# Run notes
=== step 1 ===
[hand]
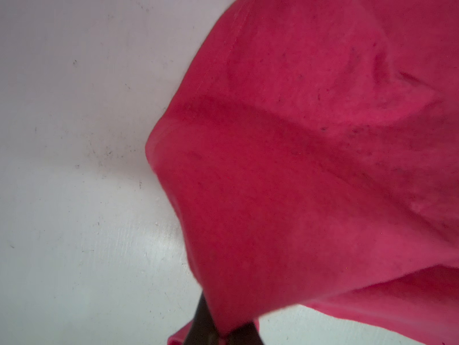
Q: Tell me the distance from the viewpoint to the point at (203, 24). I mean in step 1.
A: About 13.3cm
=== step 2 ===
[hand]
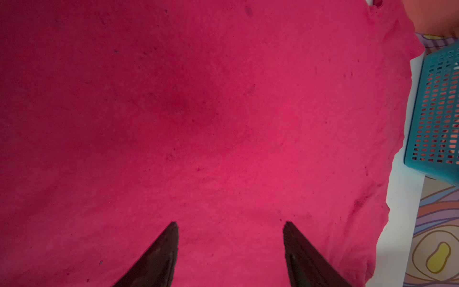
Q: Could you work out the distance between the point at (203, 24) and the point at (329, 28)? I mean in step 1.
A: About 8.4cm
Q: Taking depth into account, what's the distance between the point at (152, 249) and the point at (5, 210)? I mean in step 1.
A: About 11.6cm
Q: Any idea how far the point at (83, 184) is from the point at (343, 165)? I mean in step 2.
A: About 35.0cm
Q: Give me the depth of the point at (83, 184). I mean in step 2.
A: About 12.6cm
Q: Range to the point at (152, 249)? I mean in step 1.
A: About 15.5cm
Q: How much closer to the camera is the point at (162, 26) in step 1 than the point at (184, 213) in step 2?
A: 3.1cm
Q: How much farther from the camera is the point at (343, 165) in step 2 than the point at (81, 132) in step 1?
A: 14.5cm
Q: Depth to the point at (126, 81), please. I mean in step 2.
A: About 13.2cm
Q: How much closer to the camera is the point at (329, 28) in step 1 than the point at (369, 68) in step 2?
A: 17.4cm
